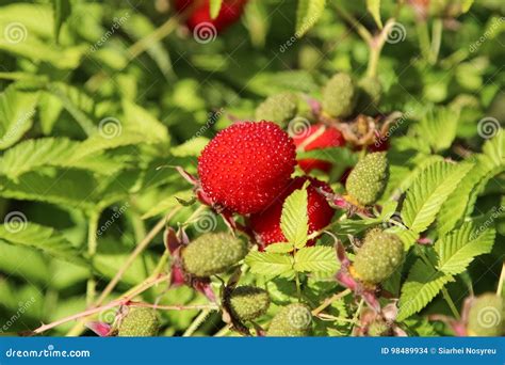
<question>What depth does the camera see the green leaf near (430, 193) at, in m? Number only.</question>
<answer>0.397</answer>
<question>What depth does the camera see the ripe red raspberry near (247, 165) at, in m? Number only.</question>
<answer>0.395</answer>
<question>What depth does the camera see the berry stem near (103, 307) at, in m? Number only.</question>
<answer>0.381</answer>
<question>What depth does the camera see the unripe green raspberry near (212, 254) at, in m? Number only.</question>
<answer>0.365</answer>
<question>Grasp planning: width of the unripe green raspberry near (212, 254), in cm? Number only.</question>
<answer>1.1</answer>
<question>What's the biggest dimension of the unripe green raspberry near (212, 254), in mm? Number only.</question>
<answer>18</answer>
